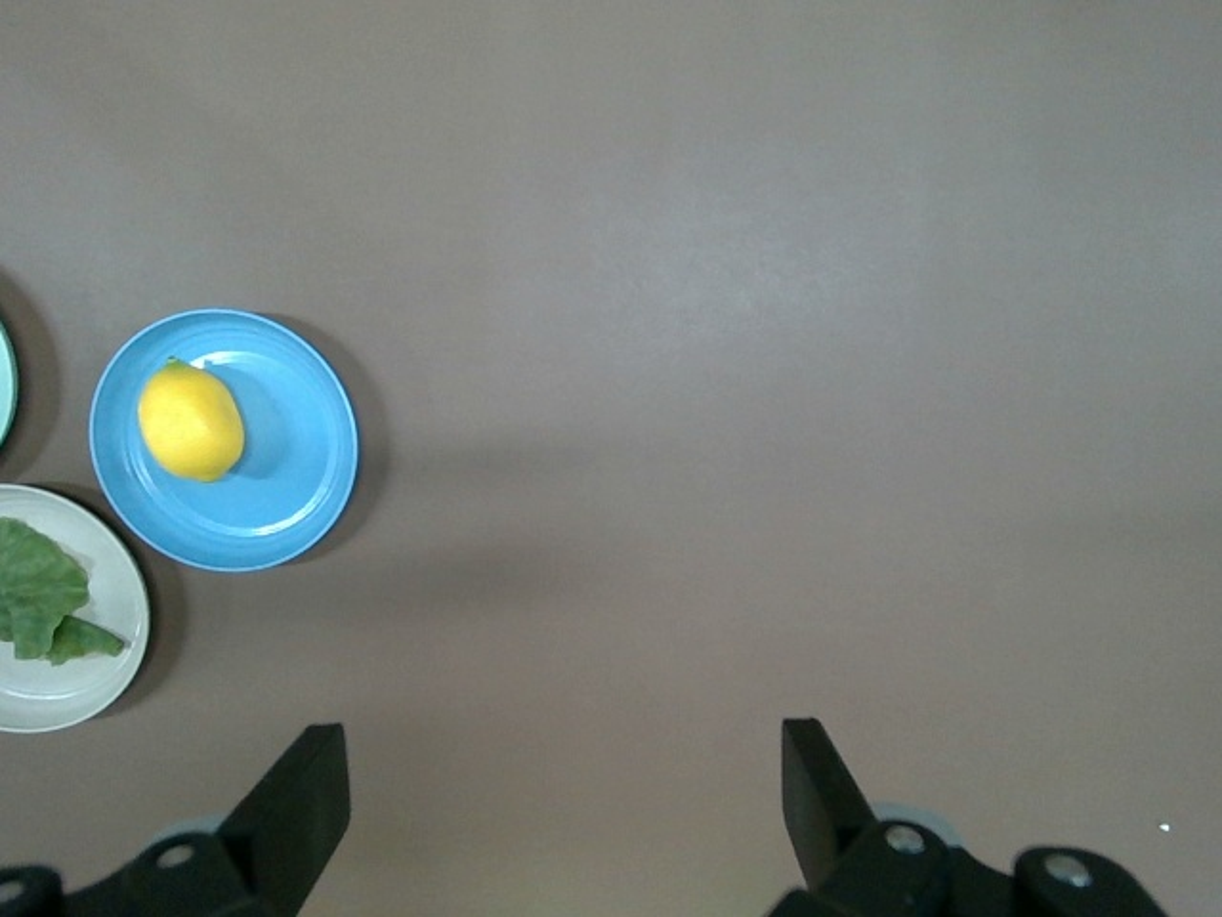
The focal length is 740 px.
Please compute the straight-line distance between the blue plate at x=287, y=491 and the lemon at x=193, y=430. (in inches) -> I'd say 3.3 inches.
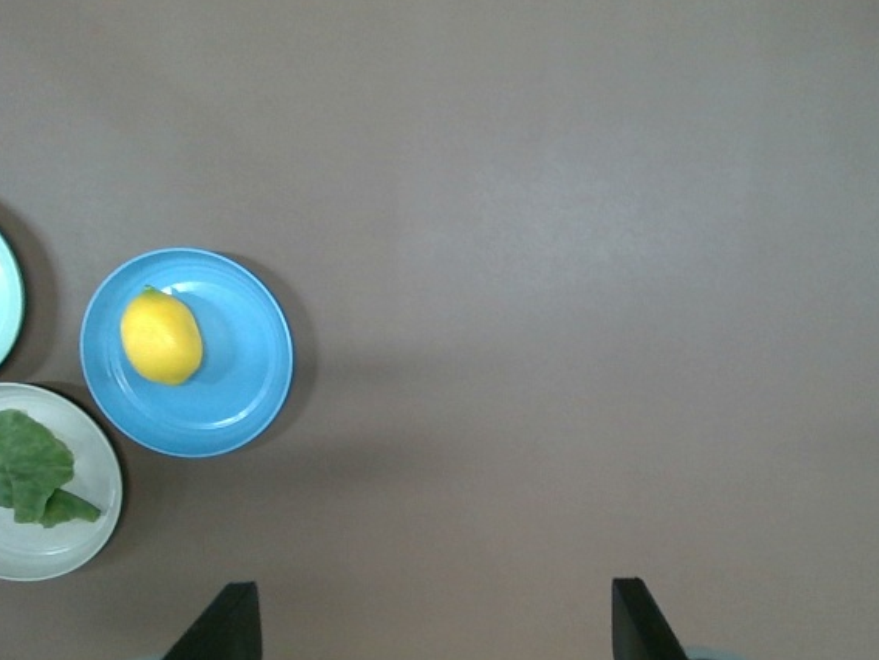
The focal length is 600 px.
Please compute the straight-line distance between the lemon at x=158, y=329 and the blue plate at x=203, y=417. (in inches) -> I'd say 4.1 inches.
